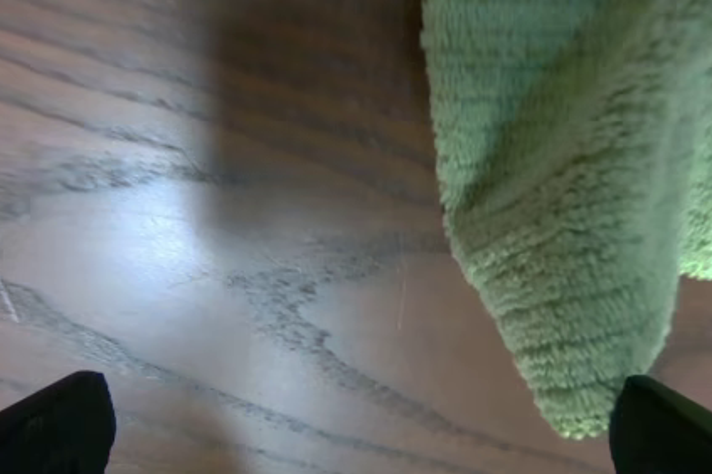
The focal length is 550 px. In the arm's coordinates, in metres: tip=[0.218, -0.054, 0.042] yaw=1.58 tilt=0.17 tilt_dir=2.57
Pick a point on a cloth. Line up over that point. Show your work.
Cloth: at (658, 37)
Going straight down, the gripper lands at: (334, 271)
Gap right in the picture ≈ 0.070 m
Gap up in the picture ≈ 0.062 m
Picture right, in the arm's axes = (cos(yaw), sin(yaw)) = (cos(1.58), sin(1.58)) = (-0.009, 1.000)
Picture up, in the arm's axes = (-sin(yaw), cos(yaw)) = (-1.000, -0.009)
Move = gap right × picture right + gap up × picture up = 0.070 × (-0.009, 1.000) + 0.062 × (-1.000, -0.009) = (-0.063, 0.069) m
Target = tip + move = (0.218, -0.054) + (-0.063, 0.069) = (0.155, 0.015) m
Length of the move = √((-0.063)² + 0.069²) = 0.093 m
Lined up before the move (within 0.02 m)? 0.093 ≥ 0.02, so no
